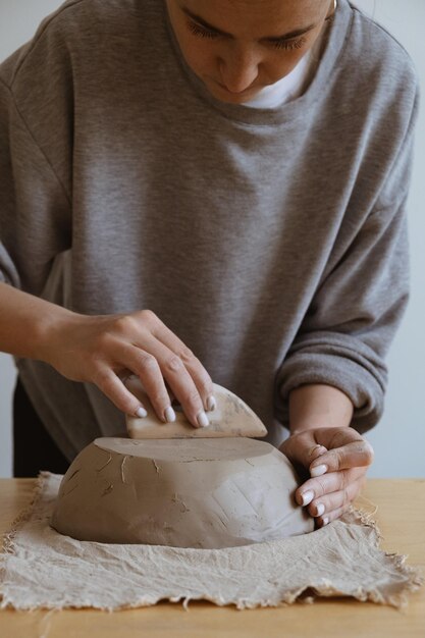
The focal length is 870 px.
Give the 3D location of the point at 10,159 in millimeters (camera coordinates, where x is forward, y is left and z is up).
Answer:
(1344, 313, 247)

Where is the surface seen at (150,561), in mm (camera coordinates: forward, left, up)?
(910, 65, -254)

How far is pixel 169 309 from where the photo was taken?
4.53 ft

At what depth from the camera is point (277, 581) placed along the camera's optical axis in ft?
2.87

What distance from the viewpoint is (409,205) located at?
2.15m

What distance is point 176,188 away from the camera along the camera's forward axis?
1326mm

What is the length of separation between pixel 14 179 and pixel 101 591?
0.71m

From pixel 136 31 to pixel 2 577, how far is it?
31.9 inches

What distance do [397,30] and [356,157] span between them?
92 centimetres

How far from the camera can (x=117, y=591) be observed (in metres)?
0.85

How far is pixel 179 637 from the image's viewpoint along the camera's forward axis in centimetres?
79

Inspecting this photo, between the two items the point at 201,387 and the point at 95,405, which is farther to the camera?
the point at 95,405

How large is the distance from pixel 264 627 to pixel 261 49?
0.64 metres

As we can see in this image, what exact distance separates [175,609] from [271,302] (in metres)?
0.64

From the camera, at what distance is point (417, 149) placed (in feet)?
6.99

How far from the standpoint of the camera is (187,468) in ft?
3.20

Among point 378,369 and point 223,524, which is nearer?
point 223,524

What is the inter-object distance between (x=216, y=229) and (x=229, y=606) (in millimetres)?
642

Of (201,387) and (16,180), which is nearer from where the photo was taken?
(201,387)

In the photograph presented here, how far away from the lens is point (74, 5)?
1297 millimetres

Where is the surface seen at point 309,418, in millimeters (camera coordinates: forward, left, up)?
(1238, -138, -142)
